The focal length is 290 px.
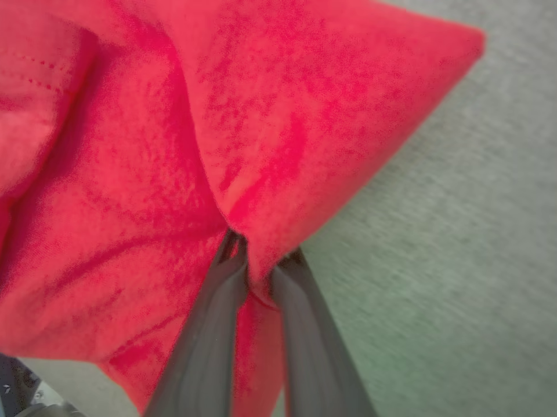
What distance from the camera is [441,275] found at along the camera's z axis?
9.6cm

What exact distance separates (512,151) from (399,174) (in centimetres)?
3.5

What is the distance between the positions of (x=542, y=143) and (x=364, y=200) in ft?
0.189

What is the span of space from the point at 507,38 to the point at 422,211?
6.2 cm

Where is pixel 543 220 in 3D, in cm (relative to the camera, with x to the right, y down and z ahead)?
(8.3, 0.4, 9.2)

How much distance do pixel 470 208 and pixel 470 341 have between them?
4.4 cm

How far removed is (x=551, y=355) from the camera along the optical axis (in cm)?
9.4

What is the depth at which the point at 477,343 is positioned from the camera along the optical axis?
0.096 m

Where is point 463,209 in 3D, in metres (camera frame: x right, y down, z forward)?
(0.059, 0.000, 0.094)

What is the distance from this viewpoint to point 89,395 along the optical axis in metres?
0.130

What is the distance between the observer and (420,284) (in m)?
0.097

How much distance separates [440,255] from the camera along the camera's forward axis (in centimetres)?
9.5

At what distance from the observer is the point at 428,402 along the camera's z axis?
101 millimetres

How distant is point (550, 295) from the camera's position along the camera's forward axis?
0.305 ft

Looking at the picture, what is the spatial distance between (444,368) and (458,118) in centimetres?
8.3

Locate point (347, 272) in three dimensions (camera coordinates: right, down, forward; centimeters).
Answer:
(2.3, 2.2, 9.9)

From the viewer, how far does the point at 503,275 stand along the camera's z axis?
0.094m

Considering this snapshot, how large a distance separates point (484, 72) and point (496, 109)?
13mm
